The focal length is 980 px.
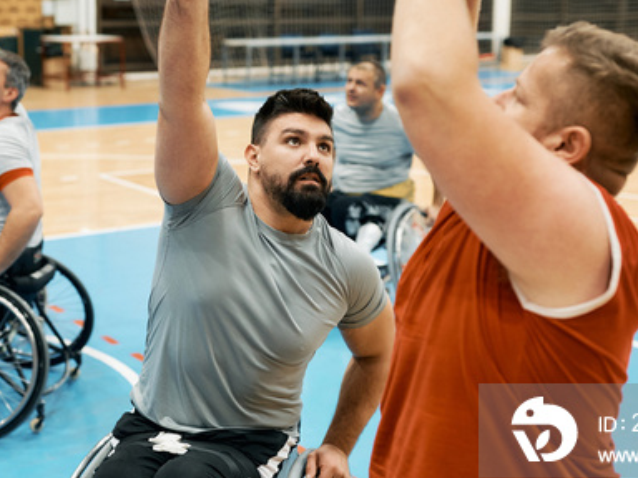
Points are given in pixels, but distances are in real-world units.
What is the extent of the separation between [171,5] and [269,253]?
0.71 metres

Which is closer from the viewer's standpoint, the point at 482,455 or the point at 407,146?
the point at 482,455

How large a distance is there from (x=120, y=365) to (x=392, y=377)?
10.5 ft

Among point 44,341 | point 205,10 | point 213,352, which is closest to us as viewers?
point 205,10

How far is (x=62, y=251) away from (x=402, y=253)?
7.94 ft

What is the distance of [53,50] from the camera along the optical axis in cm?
1587

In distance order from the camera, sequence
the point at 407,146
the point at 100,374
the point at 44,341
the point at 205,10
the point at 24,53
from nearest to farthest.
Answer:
the point at 205,10 → the point at 44,341 → the point at 100,374 → the point at 407,146 → the point at 24,53

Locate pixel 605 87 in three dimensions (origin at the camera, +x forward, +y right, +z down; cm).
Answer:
(137, 39, -21)

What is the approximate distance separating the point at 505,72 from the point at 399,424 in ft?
60.6

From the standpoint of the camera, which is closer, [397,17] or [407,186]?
[397,17]

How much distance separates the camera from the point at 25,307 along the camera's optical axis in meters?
3.69

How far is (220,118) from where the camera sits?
12.3 m

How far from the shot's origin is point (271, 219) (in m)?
2.45

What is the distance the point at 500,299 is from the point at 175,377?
45.5 inches

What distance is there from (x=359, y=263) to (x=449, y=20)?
1383 mm

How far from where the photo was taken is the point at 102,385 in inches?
172

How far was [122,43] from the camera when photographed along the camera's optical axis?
54.2 ft

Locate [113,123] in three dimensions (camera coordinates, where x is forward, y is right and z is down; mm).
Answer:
(12064, -2578, -1451)

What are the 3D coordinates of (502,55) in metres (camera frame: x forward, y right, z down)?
(20.62, 3.79, -3.82)

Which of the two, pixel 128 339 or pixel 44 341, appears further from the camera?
pixel 128 339

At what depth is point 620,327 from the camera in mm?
1370

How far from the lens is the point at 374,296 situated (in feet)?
8.50

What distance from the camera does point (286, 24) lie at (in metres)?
18.2
